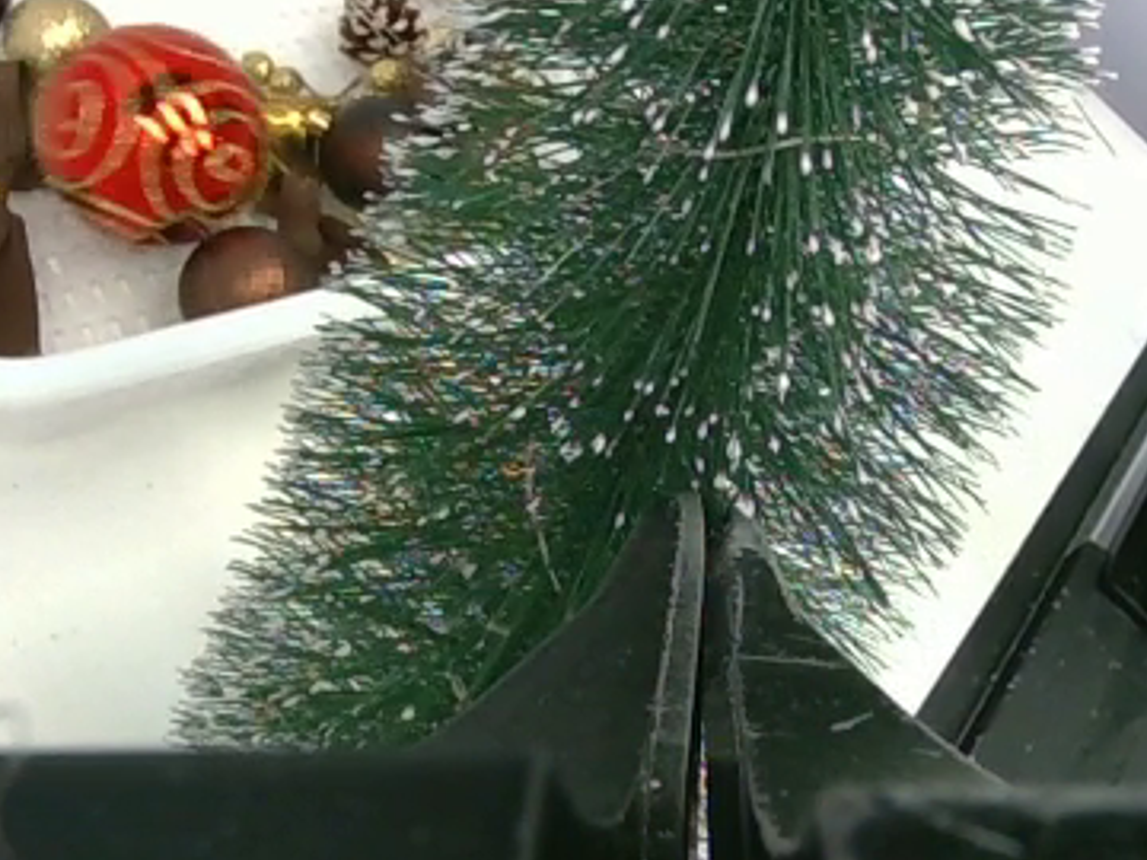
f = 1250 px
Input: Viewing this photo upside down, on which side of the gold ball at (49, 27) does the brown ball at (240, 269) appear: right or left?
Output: left
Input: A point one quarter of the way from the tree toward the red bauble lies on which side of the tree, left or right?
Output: left
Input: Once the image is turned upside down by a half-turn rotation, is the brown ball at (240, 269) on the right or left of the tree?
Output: right
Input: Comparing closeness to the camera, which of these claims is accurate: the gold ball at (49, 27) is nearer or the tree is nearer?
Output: the tree is nearer
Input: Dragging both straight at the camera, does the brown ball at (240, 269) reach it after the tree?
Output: yes
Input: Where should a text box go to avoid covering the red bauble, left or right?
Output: right
